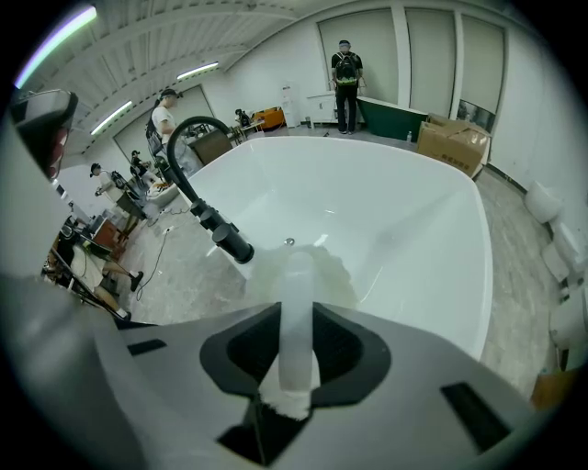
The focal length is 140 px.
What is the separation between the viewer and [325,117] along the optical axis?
2458 millimetres

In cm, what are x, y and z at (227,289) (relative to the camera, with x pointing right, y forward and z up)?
(-49.2, 87.4, -37.7)

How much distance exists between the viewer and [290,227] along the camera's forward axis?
925 millimetres

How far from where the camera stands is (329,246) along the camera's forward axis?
0.781m

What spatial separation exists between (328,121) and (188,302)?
147.97 inches

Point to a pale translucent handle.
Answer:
(294, 318)

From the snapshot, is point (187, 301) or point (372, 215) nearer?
point (372, 215)

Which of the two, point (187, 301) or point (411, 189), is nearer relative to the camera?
point (411, 189)

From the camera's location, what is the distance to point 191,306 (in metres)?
0.833

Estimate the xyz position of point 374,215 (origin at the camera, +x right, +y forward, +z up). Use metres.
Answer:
(0.425, 0.712, 0.114)

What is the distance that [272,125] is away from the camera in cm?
347.9

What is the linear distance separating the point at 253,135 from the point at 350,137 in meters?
2.336

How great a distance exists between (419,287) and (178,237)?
213.1 centimetres

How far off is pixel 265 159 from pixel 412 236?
1117mm

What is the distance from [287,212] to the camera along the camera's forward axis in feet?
3.330

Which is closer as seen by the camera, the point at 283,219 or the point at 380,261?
the point at 380,261

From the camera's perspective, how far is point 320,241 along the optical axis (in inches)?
31.92

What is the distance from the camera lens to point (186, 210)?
168.4cm
